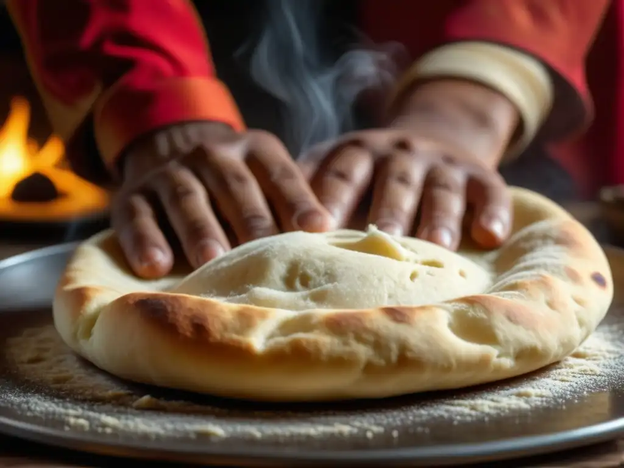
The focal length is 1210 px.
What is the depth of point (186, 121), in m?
0.736
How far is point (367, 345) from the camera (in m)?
0.481
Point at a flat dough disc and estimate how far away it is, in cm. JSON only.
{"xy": [342, 312], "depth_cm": 49.1}
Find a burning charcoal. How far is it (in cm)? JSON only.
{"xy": [35, 189], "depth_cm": 99.1}
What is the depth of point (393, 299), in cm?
51.4
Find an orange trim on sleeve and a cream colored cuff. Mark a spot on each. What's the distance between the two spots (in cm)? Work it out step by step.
Orange trim on sleeve: pixel (159, 111), depth ≈ 73.7 cm
Cream colored cuff: pixel (495, 76), depth ≈ 78.4 cm
Offset in the image plane ≈ 21.4 cm
Depth offset = 78.4 - 73.7 = 4.7 cm
Distance = sqrt(offset in the image plane^2 + depth offset^2) = sqrt(21.4^2 + 4.7^2) = 21.9 cm
